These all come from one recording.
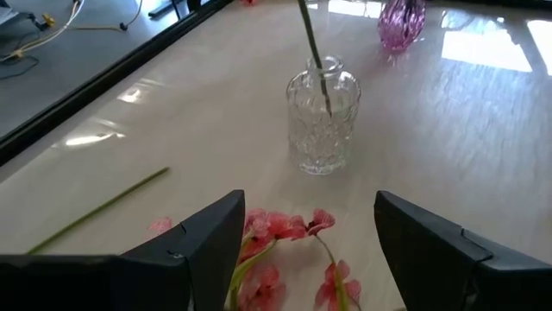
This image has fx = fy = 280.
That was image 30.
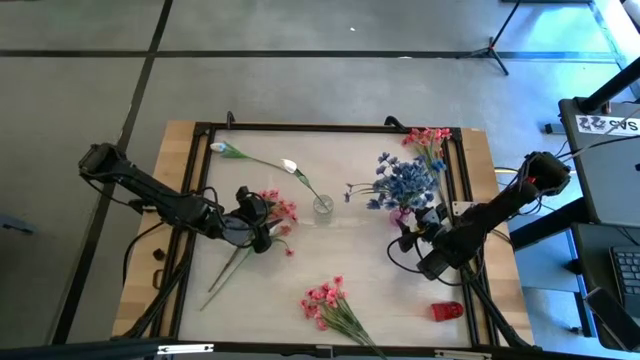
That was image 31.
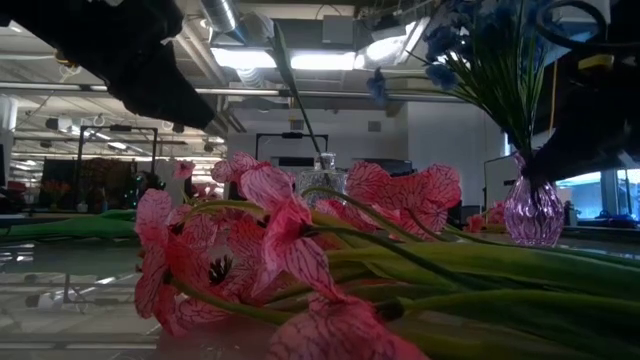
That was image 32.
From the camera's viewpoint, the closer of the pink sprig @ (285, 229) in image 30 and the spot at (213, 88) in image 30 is the pink sprig @ (285, 229) in image 30.
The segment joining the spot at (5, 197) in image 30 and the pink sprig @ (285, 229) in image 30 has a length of 29.5 cm.
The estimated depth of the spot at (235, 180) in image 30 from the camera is 28.1 cm.
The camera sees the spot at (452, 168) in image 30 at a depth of 27.5 cm.
